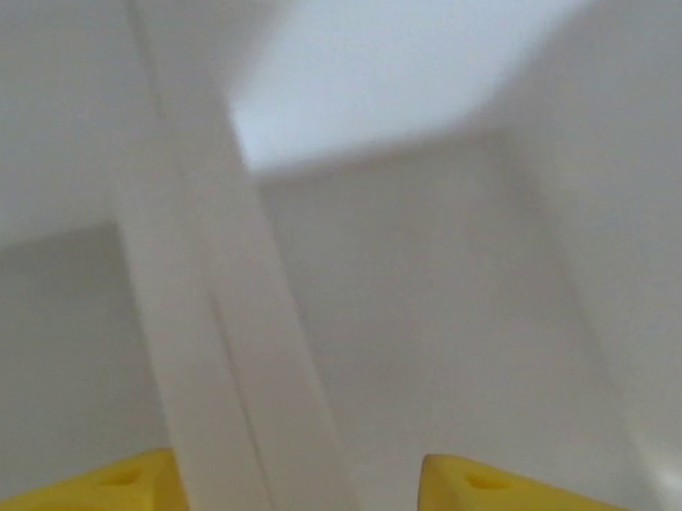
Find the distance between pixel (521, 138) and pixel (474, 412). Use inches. 3.5 inches.
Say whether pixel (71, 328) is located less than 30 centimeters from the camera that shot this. Yes.
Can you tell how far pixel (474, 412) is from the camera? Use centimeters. 15.9 centimeters.
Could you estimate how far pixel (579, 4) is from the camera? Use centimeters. 14.1 centimeters.
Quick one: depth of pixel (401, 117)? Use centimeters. 16.5 centimeters.
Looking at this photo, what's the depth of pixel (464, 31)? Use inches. 5.4 inches.
